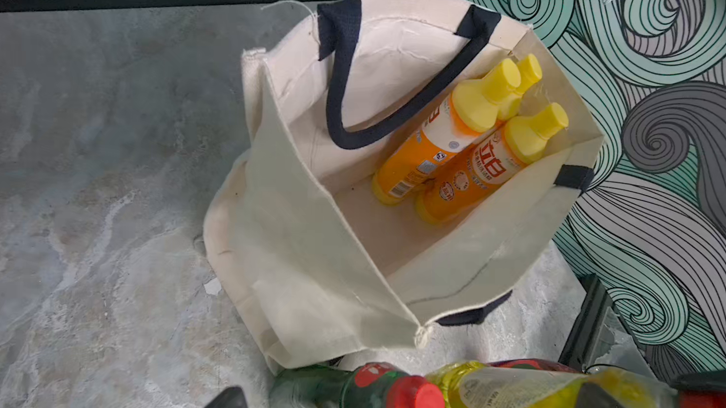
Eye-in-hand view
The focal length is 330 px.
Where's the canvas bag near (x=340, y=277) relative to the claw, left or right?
left
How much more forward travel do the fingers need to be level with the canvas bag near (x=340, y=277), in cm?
7.2 centimetres
